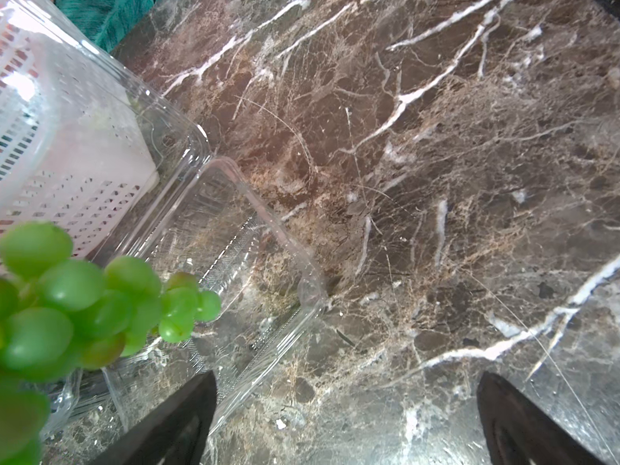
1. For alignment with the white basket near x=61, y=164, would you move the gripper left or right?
Left.
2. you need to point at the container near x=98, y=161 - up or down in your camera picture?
Up.
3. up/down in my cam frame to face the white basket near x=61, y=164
Up.
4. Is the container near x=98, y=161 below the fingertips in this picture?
No.
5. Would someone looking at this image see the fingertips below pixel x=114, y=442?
No.
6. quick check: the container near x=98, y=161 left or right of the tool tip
Left.
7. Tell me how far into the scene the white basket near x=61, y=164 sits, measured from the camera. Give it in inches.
7.8 inches.
